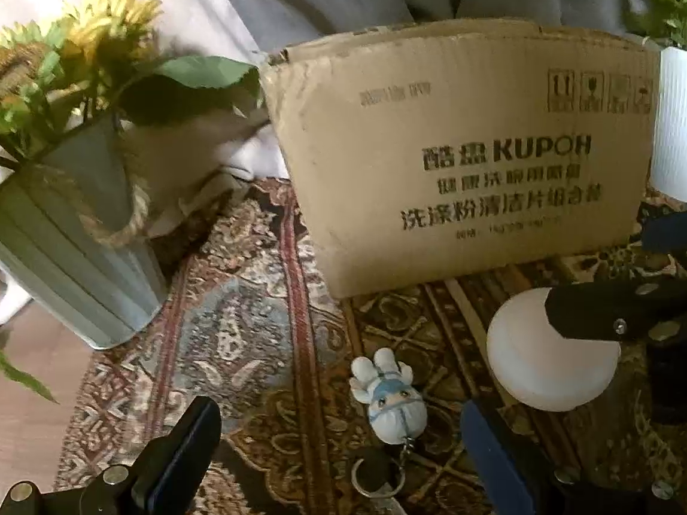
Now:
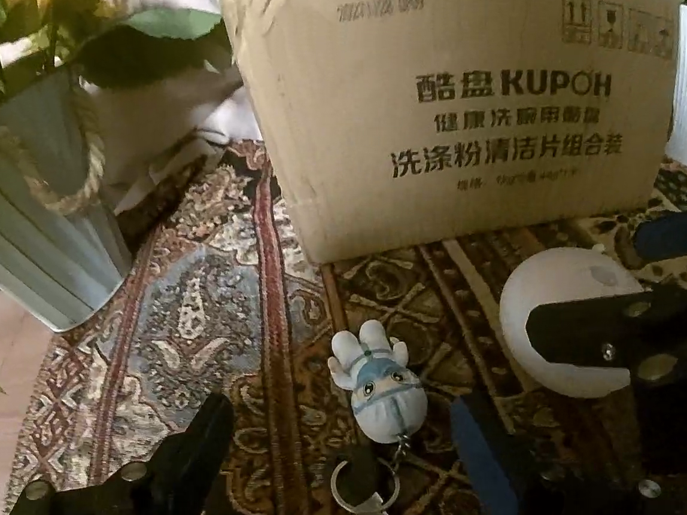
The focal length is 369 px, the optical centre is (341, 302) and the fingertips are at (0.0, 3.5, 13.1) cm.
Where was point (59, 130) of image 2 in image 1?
[107, 172]
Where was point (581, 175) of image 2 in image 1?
[564, 221]
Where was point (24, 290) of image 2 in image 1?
[72, 313]
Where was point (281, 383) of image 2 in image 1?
[310, 397]
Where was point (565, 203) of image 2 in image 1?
[551, 244]
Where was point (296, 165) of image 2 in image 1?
[324, 220]
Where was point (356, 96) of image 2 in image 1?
[374, 166]
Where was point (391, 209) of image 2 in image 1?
[401, 254]
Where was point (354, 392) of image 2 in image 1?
[370, 405]
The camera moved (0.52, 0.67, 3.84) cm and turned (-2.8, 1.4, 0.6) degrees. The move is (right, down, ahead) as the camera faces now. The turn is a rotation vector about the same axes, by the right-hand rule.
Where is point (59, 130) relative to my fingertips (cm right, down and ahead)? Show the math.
In image 1: (107, 172)
Lens distortion: too large to triangulate
Estimated depth ~ 15.2 cm
Right of the camera ~ -16.7 cm
Down from the camera ~ -10.2 cm
Offset = (right, down, depth) - fingertips = (-16.7, -10.2, 15.2) - (0.0, 3.5, 13.1) = (-16.7, -13.7, 2.1) cm
Is that point where the fingertips would close? no
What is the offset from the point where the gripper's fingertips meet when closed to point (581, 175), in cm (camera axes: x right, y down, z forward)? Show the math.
In image 1: (564, 221)
Lens distortion: too large to triangulate
Estimated depth ~ 16.1 cm
Right of the camera ~ 13.1 cm
Down from the camera ~ -6.9 cm
Offset = (right, down, depth) - fingertips = (13.1, -6.9, 16.1) - (0.0, 3.5, 13.1) = (13.1, -10.4, 3.0) cm
Is that point where the fingertips would close? no
